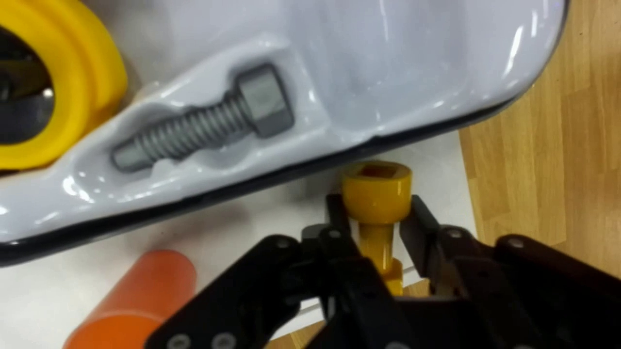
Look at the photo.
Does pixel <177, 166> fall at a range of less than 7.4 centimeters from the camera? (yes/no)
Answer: no
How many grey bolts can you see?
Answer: I can see one grey bolt.
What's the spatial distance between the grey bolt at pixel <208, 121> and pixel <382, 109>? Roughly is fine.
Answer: 5 centimeters
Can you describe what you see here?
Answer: My black gripper is around a yellow bolt-like piece, next to a glossy white tray with a black edge that holds a grey bolt and a round yellow and black object, with an orange object nearby.
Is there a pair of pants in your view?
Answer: No, I don't see any pants.
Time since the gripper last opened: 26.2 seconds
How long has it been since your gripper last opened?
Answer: 26.2 seconds
